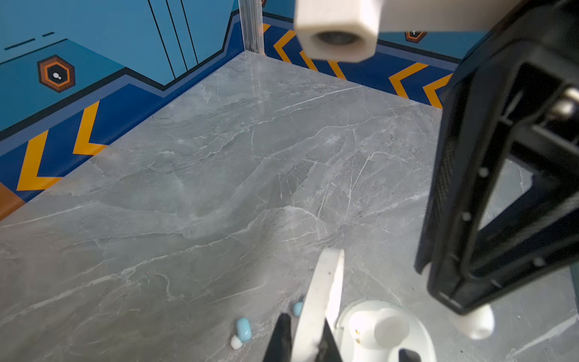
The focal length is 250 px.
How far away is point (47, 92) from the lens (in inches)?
14.97

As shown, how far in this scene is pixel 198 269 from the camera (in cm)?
31.3

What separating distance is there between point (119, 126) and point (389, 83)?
59.8 cm

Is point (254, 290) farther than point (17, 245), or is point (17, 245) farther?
point (17, 245)

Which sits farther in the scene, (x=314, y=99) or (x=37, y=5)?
(x=314, y=99)

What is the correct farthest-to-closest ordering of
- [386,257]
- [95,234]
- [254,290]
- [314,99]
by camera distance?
1. [314,99]
2. [95,234]
3. [386,257]
4. [254,290]

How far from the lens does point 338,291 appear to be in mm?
105

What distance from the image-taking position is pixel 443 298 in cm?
9.3

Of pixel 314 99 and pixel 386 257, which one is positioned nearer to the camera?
pixel 386 257

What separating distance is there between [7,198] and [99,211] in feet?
0.450

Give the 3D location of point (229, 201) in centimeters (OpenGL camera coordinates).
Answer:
(-8.8, -2.8, -37.8)

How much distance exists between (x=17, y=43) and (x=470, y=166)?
50.3 cm

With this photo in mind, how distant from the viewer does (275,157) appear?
0.435 metres

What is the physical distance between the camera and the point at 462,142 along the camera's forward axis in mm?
83

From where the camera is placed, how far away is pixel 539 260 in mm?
80

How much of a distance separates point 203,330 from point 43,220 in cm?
27.3

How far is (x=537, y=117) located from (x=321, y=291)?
80 mm

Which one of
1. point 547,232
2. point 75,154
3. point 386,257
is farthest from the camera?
point 75,154

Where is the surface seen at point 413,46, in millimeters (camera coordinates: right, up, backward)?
(275, 279, -548)

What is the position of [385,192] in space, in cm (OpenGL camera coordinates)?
(15.2, -1.7, -39.0)

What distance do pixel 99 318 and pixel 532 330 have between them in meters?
0.479

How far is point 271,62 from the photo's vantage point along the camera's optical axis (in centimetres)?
64.8

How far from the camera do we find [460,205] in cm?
8.2
